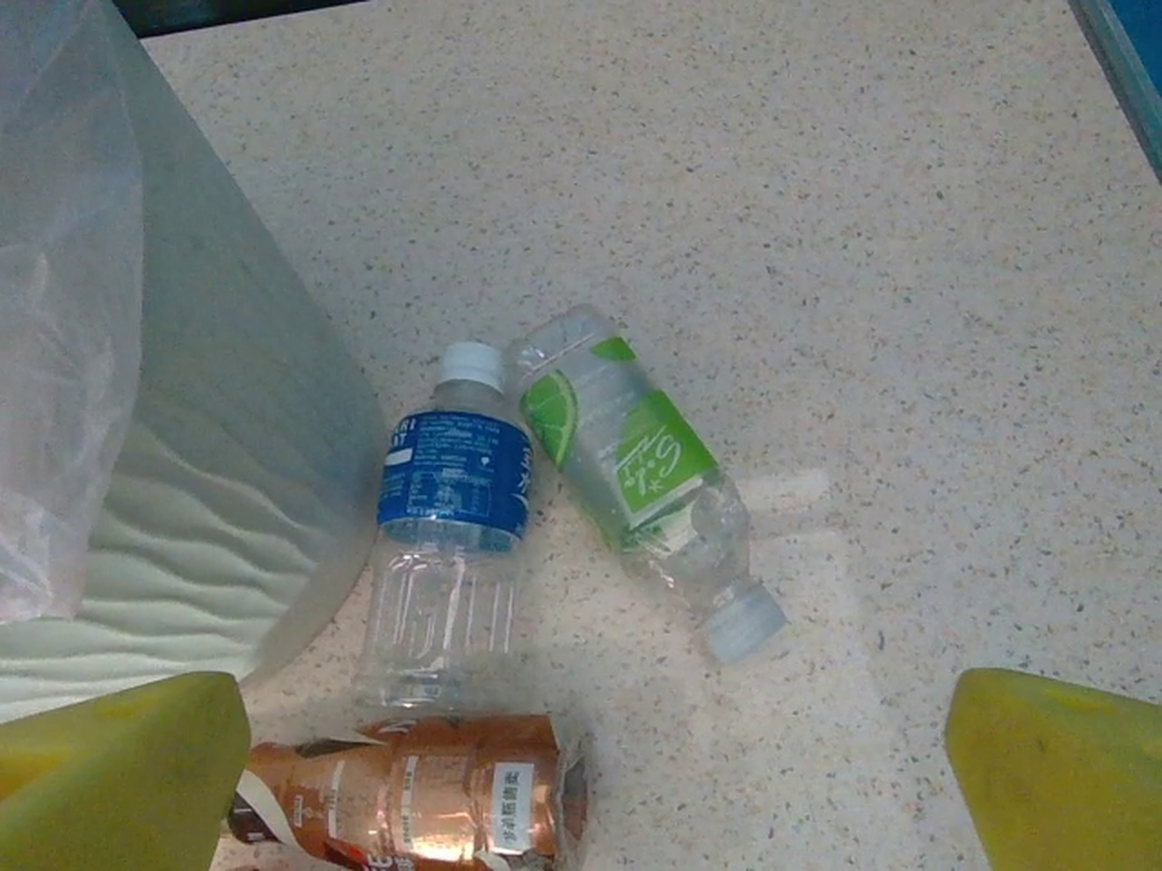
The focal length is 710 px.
**In terms of depth, which comes first from the camera: the green-label bottle seen at x=636, y=454 or the brown-label bottle seen at x=427, y=790?**
the brown-label bottle

**open gripper how much for the green-label bottle seen at x=636, y=454 (cm)?**
5.4 cm

**I'm curious how long the green-label bottle seen at x=636, y=454 is. [cm]**
16.0 cm

